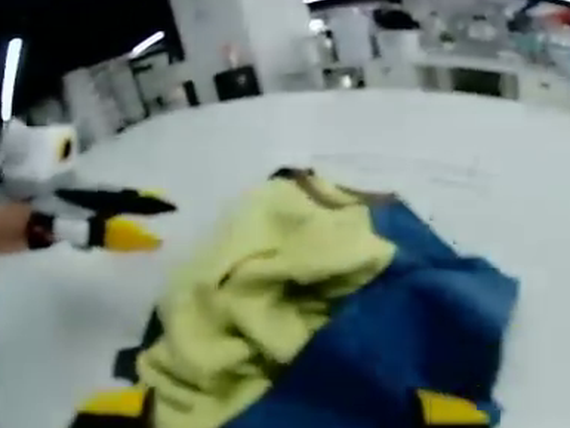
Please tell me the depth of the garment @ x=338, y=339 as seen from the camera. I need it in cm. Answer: 14.5 centimeters
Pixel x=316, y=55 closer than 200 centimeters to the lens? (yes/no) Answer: no
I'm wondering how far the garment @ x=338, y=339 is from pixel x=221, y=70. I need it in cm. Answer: 315.0 centimeters
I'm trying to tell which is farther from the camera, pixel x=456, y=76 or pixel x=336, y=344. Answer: pixel x=456, y=76
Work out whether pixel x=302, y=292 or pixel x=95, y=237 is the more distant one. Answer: pixel x=95, y=237
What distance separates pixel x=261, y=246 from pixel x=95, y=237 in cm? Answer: 15.0 centimeters
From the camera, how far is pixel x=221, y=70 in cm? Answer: 283.0 centimeters
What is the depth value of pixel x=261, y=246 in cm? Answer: 20.7 centimeters
